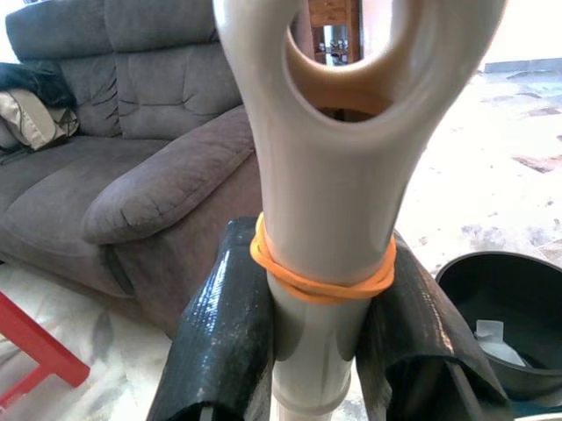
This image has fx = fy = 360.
Q: Is it the case that the spot at (349, 236) is closer to the camera than the spot at (126, 380)? (Y/N)
A: Y
Q: Is it the case that the spot at (291, 328) is closer to the camera than the spot at (522, 327)? (Y/N)
A: Y
Q: Is it the case that the spot at (455, 60) is closer to the camera than the spot at (281, 404)? (Y/N)
A: Y
